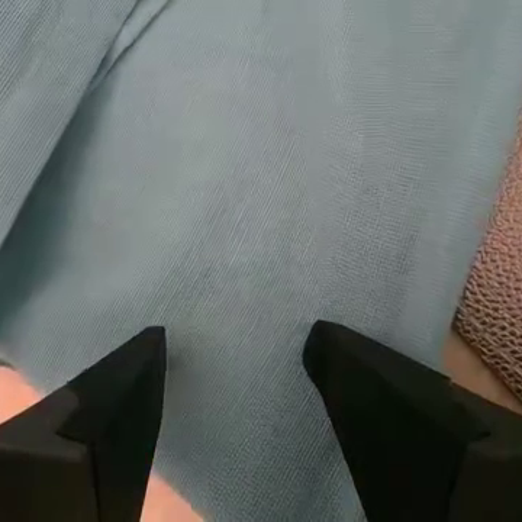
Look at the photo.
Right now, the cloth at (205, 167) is 4.6 cm from the gripper tips.
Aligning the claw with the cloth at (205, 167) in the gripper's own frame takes 1.1 cm left and 3.8 cm up.
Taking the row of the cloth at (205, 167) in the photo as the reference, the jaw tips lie below it.
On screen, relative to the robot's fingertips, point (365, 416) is lower.
